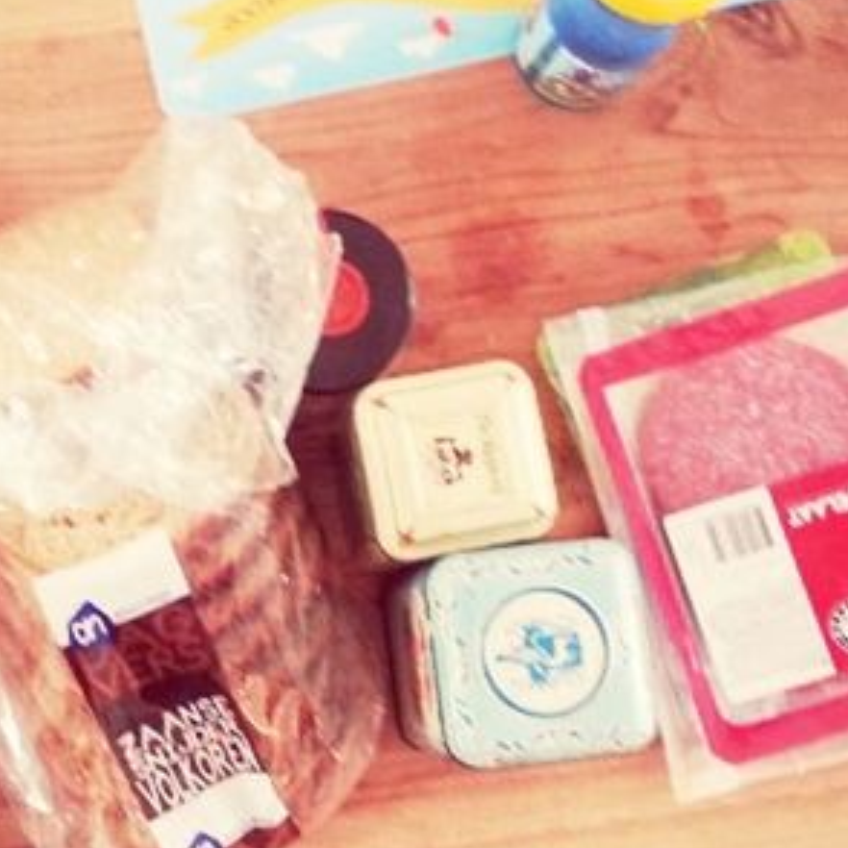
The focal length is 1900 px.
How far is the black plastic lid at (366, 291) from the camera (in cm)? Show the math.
Edges: (360, 215), (342, 396)
True size ≈ 7.6 cm
Size in the image = sqrt((360 - 342)^2 + (396 - 215)^2) = 182 px
Depth = focal length * true size / size in the image = 1900 * 7.6 / 182 = 79.3 cm
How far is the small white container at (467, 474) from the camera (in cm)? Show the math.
Edges: (357, 481), (550, 443)
True size ≈ 7.7 cm
Size in the image = sqrt((550 - 357)^2 + (481 - 443)^2) = 197 px
Depth = focal length * true size / size in the image = 1900 * 7.7 / 197 = 74.3 cm
